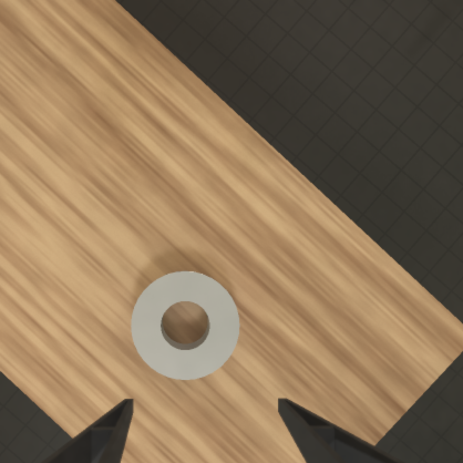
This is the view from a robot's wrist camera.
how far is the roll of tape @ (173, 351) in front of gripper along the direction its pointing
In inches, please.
3.9 inches
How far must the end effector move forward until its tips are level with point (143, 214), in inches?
4.7 inches
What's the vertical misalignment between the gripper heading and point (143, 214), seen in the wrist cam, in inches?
3.5 inches up
